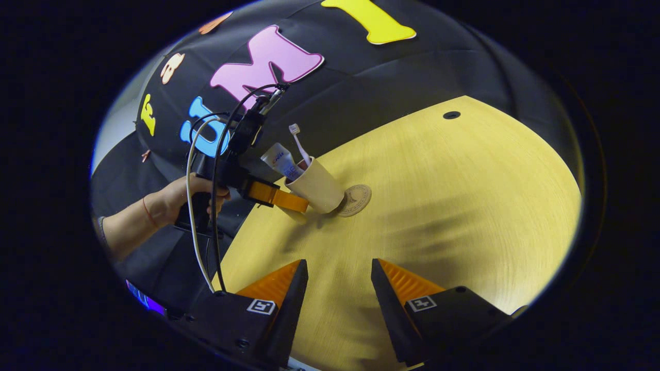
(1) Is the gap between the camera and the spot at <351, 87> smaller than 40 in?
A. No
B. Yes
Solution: B. Yes
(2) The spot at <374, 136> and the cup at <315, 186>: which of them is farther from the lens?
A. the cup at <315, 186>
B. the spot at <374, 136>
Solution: B. the spot at <374, 136>
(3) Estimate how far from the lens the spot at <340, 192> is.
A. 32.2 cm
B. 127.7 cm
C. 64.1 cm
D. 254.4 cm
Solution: A. 32.2 cm
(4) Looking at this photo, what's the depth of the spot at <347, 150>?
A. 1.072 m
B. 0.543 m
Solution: B. 0.543 m
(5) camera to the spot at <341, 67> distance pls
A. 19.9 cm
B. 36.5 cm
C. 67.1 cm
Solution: B. 36.5 cm
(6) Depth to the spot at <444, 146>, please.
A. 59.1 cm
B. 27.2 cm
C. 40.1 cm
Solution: B. 27.2 cm
